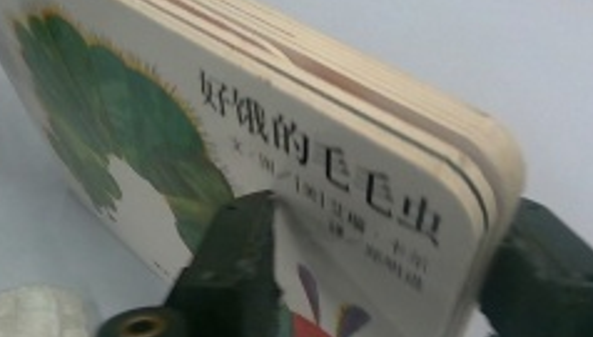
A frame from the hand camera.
- Estimate how far the surface at x=125, y=215 lies from the surface at x=100, y=198 in the physical scene.
- 1.7 centimetres.
- Between the surface at x=68, y=18 and the surface at x=100, y=198, which is further from where the shot was taken?
- The surface at x=100, y=198.
- Next: the surface at x=13, y=220 or the surface at x=457, y=33, which is closer to the camera?
- The surface at x=13, y=220.
- How far off is the surface at x=235, y=21 from whoever took this picture?
- 9.0 centimetres.
